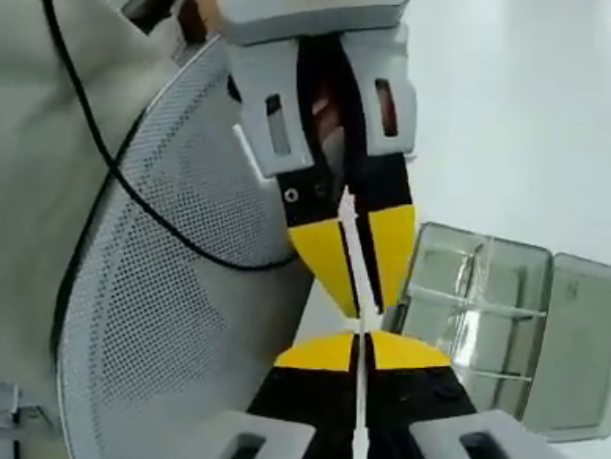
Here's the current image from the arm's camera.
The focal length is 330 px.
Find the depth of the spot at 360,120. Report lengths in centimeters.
about 13.2 cm

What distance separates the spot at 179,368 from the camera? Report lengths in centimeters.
about 25.9 cm

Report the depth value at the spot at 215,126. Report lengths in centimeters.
about 26.5 cm

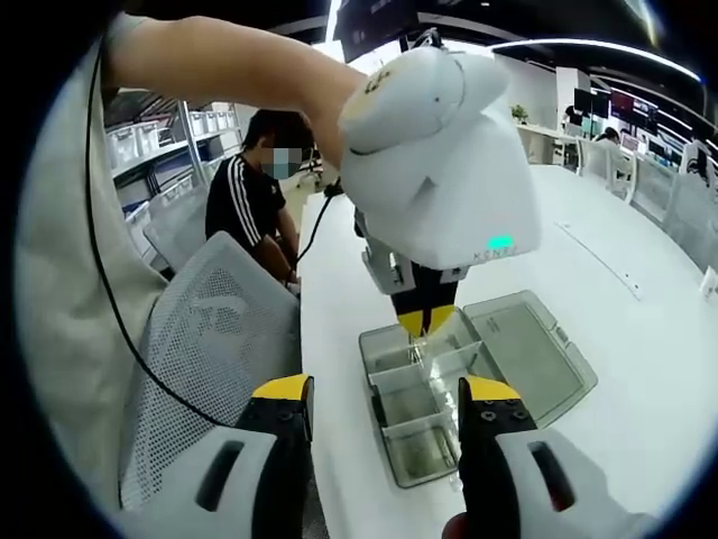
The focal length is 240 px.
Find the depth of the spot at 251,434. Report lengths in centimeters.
about 5.7 cm

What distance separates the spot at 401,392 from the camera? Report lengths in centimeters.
about 23.0 cm

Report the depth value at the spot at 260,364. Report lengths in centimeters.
about 25.1 cm

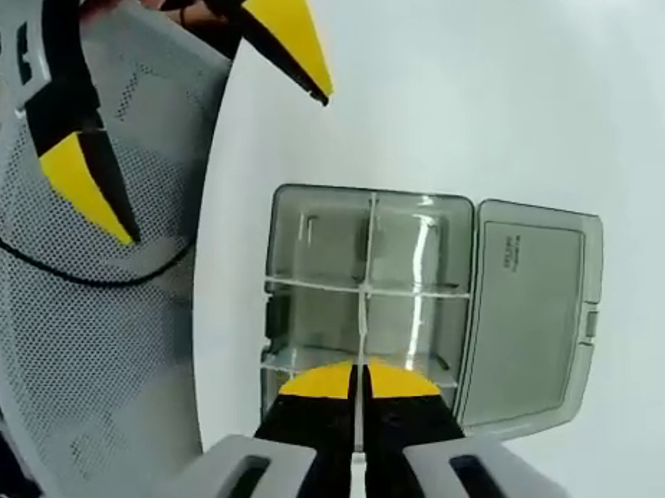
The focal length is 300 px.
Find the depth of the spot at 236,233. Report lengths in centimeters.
about 22.2 cm

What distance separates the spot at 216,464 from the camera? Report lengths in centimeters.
about 5.0 cm

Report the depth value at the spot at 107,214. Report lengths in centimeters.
about 8.5 cm

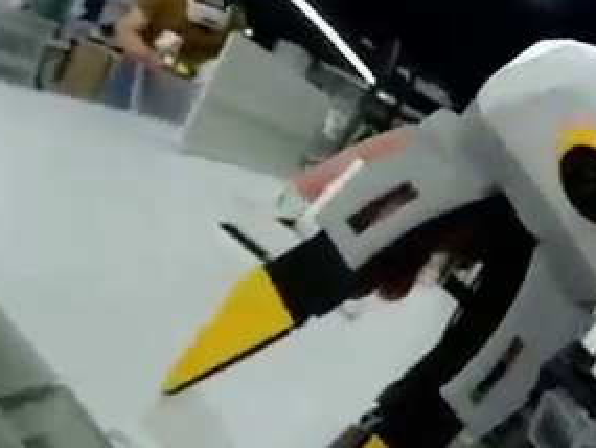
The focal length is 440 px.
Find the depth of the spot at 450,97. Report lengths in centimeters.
about 520.7 cm

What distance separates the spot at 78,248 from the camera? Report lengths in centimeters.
about 45.9 cm

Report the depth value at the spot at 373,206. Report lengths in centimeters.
about 14.5 cm

